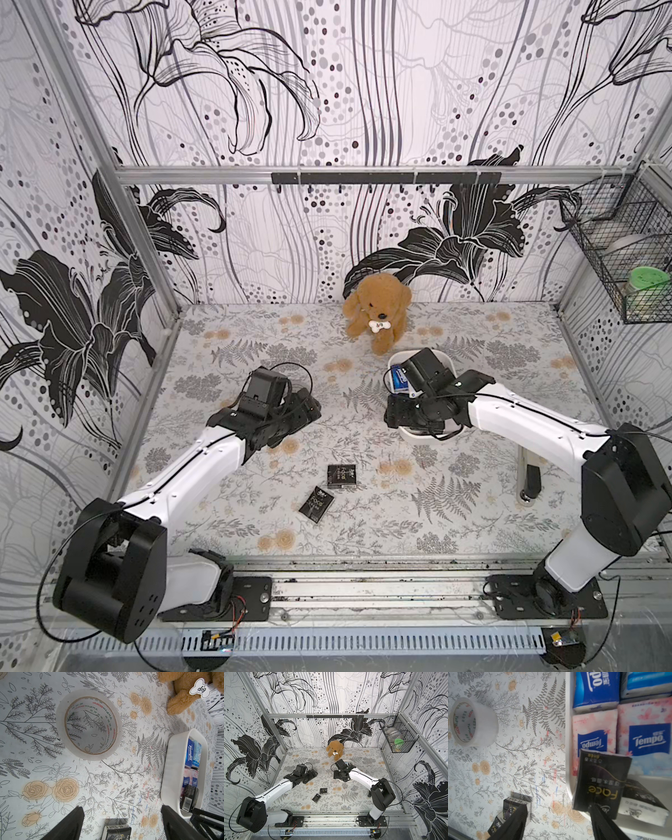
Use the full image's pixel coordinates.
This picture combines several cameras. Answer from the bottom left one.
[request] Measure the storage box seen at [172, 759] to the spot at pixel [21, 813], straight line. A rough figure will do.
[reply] approximately 339 mm
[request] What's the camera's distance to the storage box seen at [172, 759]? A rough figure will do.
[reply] approximately 268 mm
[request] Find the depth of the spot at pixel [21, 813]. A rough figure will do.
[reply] approximately 147 mm
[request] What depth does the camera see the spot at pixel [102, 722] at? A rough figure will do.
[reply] approximately 199 mm
